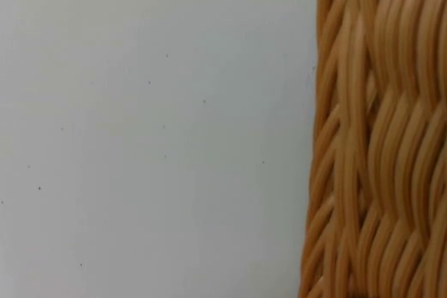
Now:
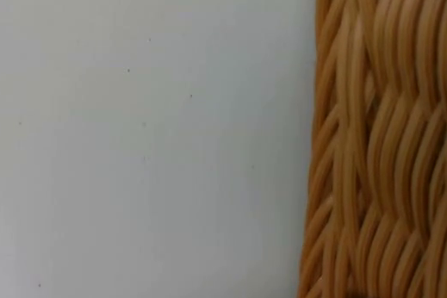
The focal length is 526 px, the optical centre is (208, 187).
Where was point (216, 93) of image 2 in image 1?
[230, 101]
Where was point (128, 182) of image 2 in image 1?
[156, 180]
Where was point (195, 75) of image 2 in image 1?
[211, 86]
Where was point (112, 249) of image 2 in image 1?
[144, 238]
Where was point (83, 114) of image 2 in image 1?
[116, 123]
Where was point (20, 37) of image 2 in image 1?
[63, 61]
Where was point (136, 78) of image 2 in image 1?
[160, 91]
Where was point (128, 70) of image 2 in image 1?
[153, 84]
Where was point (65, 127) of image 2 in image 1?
[102, 134]
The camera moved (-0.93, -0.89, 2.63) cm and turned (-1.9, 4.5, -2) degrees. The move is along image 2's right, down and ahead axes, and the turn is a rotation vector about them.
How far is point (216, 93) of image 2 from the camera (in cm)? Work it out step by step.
In image 1: (230, 101)
Lens distortion: small
With the camera's turn undone = (230, 101) rotated by (1.9, -4.5, 2) degrees = (192, 83)
Parallax in x = 192 - 216 = -24 px
Pixels from centre = 192 - 208 = -16 px
Depth = (focal length · move right - pixels from centre · move ahead) / parallax = (526 · (-0.93) - (-16) · 2.63) / (-24) = (-489.18 - (-42.08)) / (-24) = -447.1 / (-24) = 18.6 cm
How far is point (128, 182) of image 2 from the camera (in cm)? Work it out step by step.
In image 1: (156, 180)
Lens distortion: small
With the camera's turn undone = (156, 180) rotated by (1.9, -4.5, 2) degrees = (114, 160)
Parallax in y = 160 - 182 = -22 px
Pixels from centre = 160 - 187 = -27 px
Depth = (focal length · move down - pixels from centre · move ahead) / parallax = (526 · (-0.89) - (-27) · 2.63) / (-22) = (-468.14 - (-71.01)) / (-22) = -397.13 / (-22) = 18.1 cm
